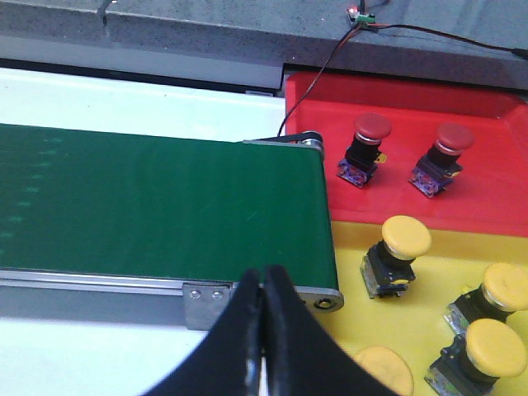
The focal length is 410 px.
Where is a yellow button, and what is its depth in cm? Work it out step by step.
Pixel: (496, 350)
Edges: (497, 321), (497, 376)
Size in pixels = 376 − 321 = 55 px
Actual size ≈ 3.6 cm
Depth = focal length × actual size / size in pixels = 410 × 3.6 / 55 = 26.8 cm
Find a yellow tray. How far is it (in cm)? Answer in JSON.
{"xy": [407, 323], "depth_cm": 34.7}
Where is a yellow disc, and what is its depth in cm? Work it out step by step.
Pixel: (505, 282)
Edges: (505, 263), (505, 309)
Size in pixels = 309 − 263 = 46 px
Actual size ≈ 3.5 cm
Depth = focal length × actual size / size in pixels = 410 × 3.5 / 46 = 31.2 cm
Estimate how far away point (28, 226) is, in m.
0.299
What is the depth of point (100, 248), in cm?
29.2
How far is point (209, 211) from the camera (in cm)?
32.5
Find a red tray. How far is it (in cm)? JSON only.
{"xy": [487, 198], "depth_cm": 45.6}
